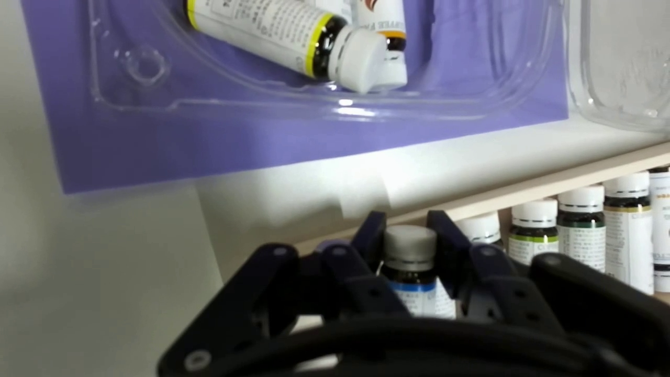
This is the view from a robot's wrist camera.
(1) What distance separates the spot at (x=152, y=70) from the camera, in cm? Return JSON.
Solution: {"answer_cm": 16.5}
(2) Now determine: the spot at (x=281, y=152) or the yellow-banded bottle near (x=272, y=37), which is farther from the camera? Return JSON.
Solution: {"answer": "spot at (x=281, y=152)"}
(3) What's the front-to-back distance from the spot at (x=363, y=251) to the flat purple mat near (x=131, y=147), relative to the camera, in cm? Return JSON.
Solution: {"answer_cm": 3.6}
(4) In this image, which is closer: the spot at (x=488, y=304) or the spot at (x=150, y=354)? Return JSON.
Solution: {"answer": "spot at (x=488, y=304)"}
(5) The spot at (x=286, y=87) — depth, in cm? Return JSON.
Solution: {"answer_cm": 18.1}
